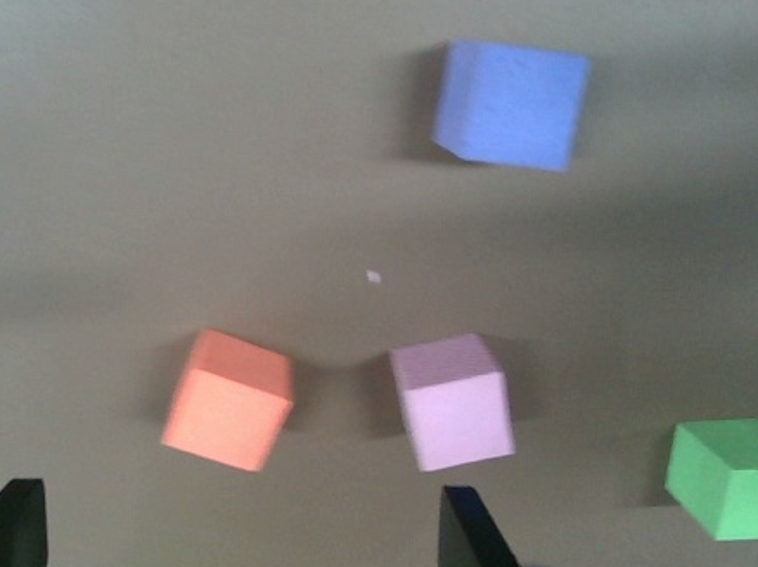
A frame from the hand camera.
distance, fingertips to the purple cube at column 450, row 386: 28.0 cm
the green block at column 736, row 477 lateral offset from jaws: right by 31.0 cm
the orange cube at column 232, row 403 distance (gripper tips): 25.5 cm
forward reach from the jaw tips to the green block at column 736, row 477: 27.1 cm
